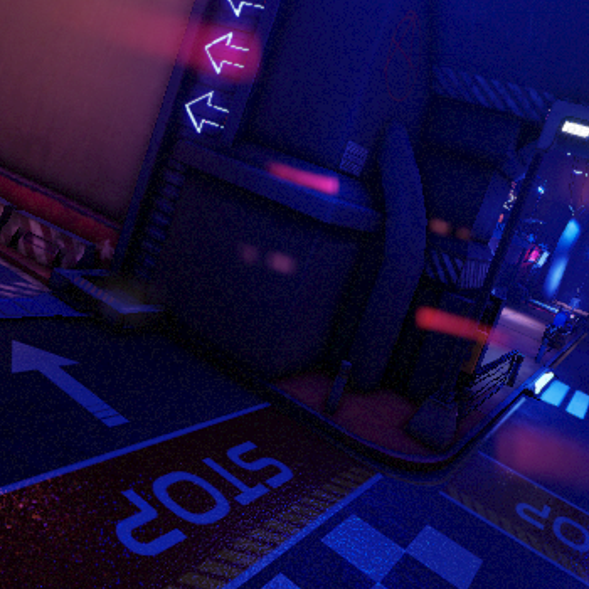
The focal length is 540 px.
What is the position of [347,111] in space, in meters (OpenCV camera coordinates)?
(1.13, -3.79, 10.73)

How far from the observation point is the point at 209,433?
365 inches

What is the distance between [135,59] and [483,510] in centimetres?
1376

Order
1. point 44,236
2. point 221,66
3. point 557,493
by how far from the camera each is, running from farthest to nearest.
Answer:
point 44,236 → point 221,66 → point 557,493

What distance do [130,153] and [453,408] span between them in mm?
10570

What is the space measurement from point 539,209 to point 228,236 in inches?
2012

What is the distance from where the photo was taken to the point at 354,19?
1060 cm

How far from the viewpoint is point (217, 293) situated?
12.1m

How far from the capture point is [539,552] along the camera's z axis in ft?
28.6

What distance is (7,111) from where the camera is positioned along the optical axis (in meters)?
17.1

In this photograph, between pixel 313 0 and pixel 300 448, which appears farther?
pixel 313 0

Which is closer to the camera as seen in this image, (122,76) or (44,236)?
(44,236)

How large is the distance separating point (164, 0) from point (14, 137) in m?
6.33

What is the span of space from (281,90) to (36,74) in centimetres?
890

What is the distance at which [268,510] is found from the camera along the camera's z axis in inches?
308

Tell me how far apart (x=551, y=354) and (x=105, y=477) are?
22109mm

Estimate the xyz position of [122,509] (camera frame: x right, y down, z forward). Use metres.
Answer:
(-1.98, 2.51, 7.09)

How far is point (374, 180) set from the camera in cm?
1225

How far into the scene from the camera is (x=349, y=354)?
1243 centimetres

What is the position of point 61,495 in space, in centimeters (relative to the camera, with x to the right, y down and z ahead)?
(-264, 229, 704)

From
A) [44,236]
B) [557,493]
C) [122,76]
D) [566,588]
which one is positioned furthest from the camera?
[122,76]

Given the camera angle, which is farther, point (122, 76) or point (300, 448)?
point (122, 76)

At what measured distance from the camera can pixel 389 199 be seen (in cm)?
1178
